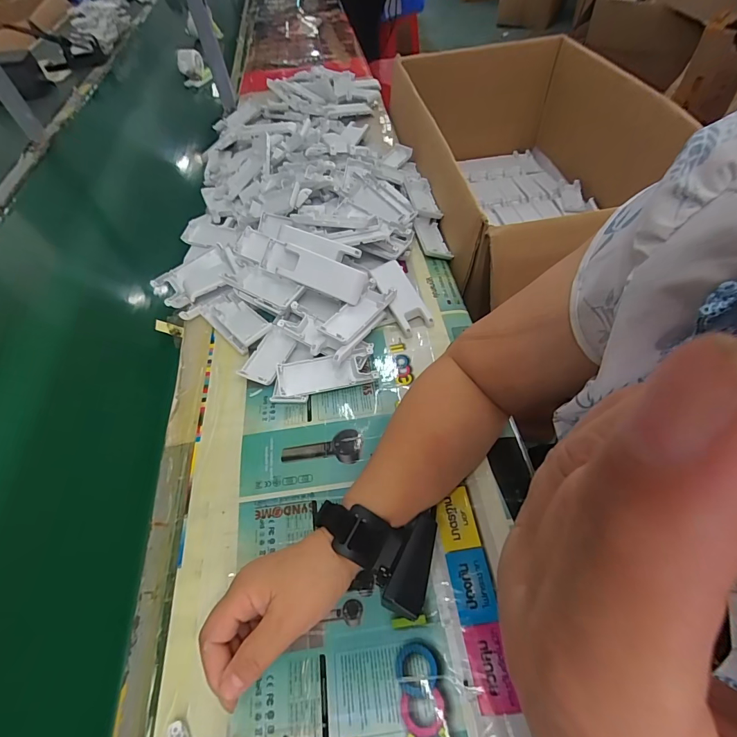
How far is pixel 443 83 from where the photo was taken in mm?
812

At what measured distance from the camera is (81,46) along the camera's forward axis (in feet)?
3.813

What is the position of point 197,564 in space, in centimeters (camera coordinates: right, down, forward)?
(-14.5, 16.7, 33.1)

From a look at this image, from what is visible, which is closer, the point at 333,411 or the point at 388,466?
the point at 388,466

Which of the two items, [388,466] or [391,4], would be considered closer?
[388,466]

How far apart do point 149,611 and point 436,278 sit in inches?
17.86

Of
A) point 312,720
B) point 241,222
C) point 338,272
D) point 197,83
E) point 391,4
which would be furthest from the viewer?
point 391,4

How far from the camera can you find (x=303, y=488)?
1.196 feet

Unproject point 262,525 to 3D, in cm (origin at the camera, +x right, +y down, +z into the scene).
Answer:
(-9.6, 14.1, 35.0)

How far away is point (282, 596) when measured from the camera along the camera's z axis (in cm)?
25.3

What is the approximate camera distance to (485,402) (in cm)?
33.6

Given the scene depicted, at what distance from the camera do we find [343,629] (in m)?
0.303

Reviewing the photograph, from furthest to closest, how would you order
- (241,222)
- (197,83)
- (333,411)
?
(197,83), (241,222), (333,411)

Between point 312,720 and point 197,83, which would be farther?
point 197,83

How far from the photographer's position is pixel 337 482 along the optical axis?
0.365 metres

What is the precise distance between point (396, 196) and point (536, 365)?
38.1cm

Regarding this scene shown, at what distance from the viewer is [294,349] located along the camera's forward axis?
0.451 metres

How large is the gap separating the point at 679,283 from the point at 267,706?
36.4 centimetres

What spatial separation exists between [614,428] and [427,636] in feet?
0.936

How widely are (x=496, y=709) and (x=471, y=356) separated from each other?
0.830 feet

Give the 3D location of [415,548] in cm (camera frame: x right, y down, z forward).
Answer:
(3.7, 14.0, 30.2)

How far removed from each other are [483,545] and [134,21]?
2048 millimetres

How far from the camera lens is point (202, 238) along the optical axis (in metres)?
0.562
